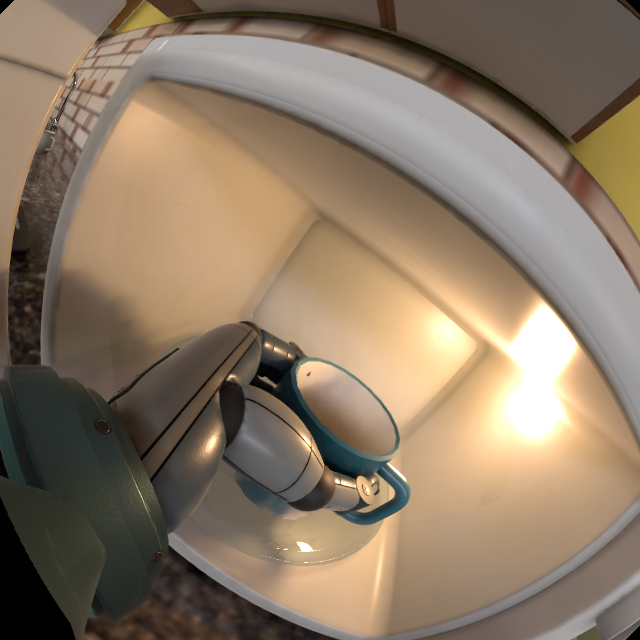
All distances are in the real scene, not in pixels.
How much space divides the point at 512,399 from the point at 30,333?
1.561 feet

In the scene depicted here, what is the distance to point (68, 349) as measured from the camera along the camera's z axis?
0.132 m

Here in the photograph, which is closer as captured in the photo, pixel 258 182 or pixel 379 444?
pixel 379 444

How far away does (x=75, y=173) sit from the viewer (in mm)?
86

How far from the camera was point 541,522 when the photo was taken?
0.083 meters

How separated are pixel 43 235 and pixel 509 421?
25.83 inches

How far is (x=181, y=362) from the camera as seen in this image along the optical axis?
0.075 m

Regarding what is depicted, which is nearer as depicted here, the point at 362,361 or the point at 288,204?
the point at 288,204

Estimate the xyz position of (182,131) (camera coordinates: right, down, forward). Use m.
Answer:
(-0.081, -0.111, 0.114)

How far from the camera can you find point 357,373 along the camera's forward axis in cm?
36.8

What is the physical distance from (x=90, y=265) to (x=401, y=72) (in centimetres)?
55.3

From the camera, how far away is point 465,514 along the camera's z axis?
0.145 metres

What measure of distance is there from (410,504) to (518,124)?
0.597 meters

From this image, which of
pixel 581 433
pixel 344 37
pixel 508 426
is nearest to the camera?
pixel 581 433

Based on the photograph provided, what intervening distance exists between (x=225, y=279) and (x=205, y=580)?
0.289 metres

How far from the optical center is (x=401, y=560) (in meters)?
0.154

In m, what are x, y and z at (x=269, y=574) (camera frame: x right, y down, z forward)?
(-0.033, 0.166, 0.115)

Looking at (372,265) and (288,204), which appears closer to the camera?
(288,204)

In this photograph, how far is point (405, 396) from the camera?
1.164ft

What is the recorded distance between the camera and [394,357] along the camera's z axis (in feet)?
1.153

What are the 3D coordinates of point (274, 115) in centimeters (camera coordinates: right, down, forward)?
(-1.3, -5.9, 6.1)

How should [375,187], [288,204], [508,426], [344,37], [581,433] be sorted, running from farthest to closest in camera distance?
[344,37] → [288,204] → [508,426] → [581,433] → [375,187]

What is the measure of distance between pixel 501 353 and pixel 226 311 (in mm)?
345
